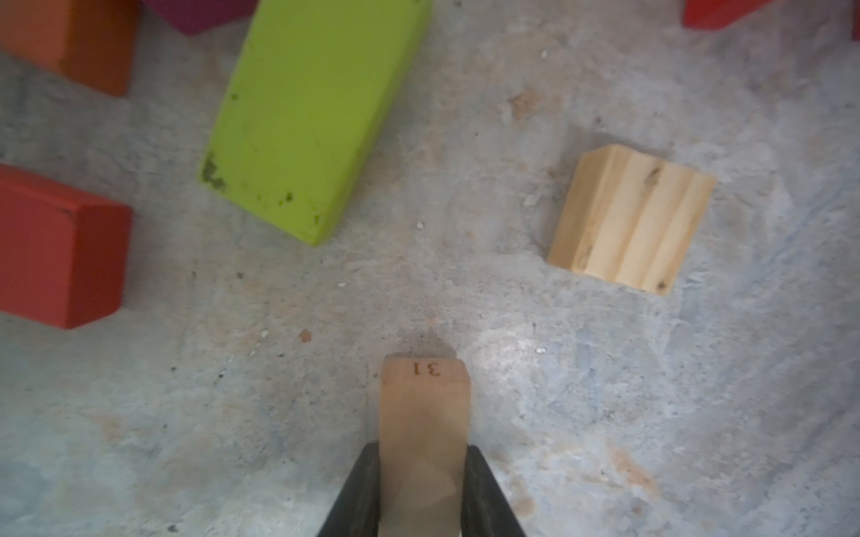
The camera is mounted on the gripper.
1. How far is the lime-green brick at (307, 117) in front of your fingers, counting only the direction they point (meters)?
0.014 m in the pointing direction.
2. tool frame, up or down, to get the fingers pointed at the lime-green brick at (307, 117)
Shift up.
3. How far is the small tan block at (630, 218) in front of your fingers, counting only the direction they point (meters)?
0.013 m in the pointing direction.
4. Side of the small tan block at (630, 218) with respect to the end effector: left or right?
It's right for the small tan block at (630, 218).
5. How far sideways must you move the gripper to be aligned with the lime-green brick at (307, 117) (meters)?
Best guess: 0.023 m to the left.
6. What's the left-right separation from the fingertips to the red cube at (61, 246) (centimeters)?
From here, 8.0 cm to the left.
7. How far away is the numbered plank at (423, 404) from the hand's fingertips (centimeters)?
2.5 cm away.
